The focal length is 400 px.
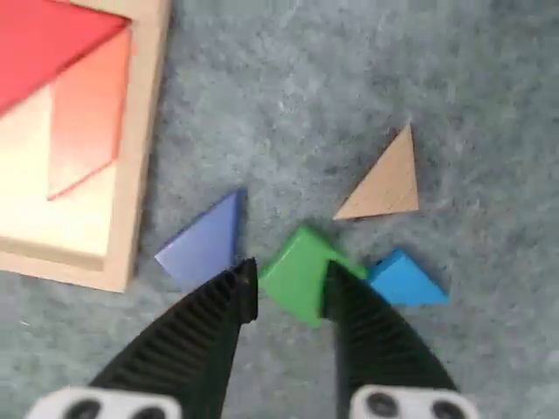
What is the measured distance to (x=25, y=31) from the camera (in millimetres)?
137

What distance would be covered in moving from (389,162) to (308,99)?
1.59 inches

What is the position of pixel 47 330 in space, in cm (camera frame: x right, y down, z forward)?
(-11.0, 6.1, 19.3)

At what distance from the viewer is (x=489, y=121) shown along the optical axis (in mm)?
157

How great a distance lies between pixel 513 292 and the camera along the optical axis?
184 millimetres

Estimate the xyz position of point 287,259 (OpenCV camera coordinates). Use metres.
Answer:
(0.006, 0.023, 0.168)

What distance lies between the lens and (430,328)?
7.50 inches

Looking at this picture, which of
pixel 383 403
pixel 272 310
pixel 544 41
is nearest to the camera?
pixel 383 403

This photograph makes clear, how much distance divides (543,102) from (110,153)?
0.554 ft

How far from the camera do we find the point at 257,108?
0.157 metres

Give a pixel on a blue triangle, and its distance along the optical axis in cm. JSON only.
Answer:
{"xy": [406, 279], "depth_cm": 17.4}

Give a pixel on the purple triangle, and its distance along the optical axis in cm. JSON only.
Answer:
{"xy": [205, 245], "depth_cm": 16.8}

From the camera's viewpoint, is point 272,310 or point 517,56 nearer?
point 517,56

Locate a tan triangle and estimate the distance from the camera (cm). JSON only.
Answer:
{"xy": [384, 183], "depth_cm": 15.7}

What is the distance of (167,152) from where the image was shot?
0.537 ft

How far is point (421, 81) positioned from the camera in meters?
0.152

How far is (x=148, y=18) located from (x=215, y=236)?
85 mm

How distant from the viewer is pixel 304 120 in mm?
158

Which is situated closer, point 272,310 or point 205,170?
point 205,170

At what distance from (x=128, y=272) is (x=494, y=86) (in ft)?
0.548
